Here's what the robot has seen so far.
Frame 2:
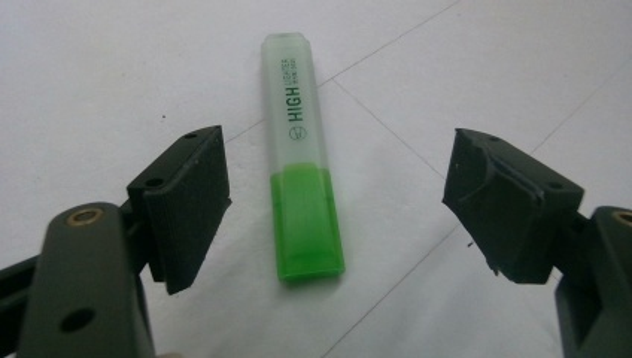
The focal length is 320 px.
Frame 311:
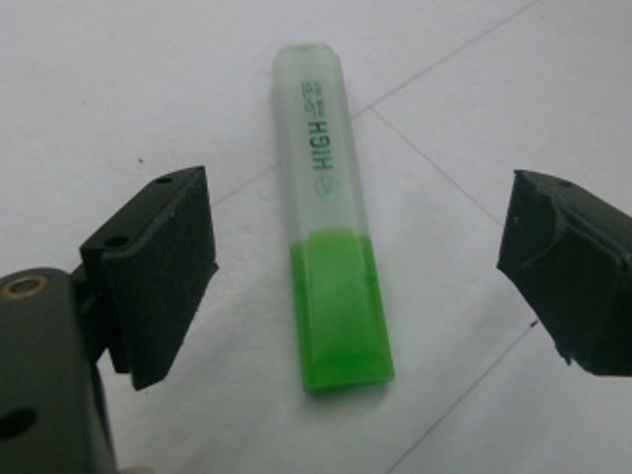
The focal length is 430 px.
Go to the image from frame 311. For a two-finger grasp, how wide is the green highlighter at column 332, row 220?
2.4cm.
